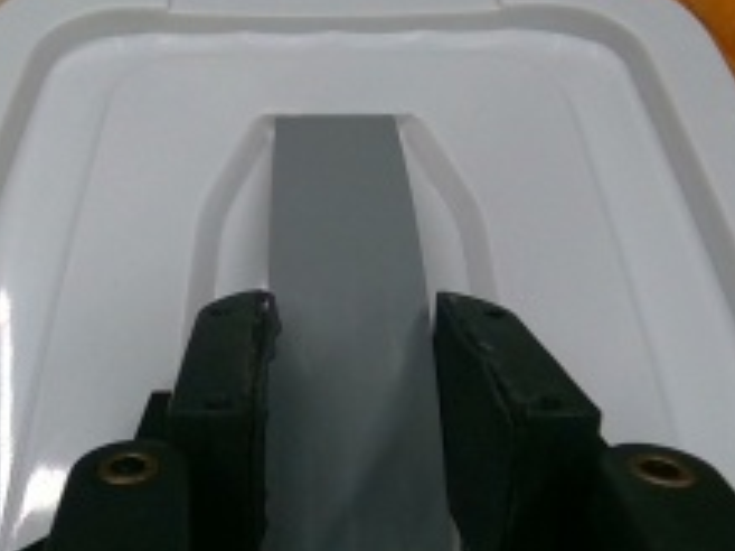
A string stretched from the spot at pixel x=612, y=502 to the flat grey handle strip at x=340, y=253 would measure 7.1 cm.
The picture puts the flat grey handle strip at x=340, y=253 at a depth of 13.0 cm.
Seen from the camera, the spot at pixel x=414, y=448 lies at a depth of 9.9 cm.
